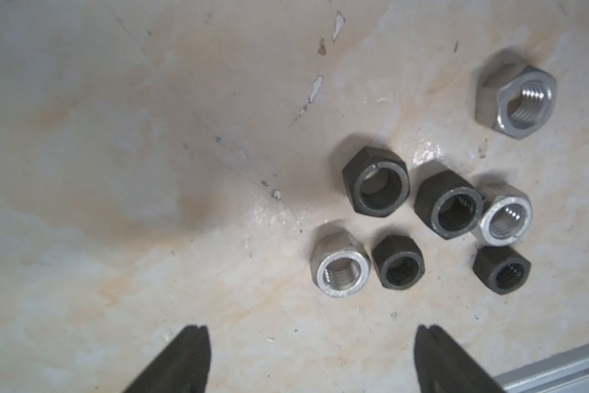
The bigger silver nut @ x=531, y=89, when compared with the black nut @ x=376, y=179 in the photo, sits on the right.
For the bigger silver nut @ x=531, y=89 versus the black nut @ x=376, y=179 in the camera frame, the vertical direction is up.
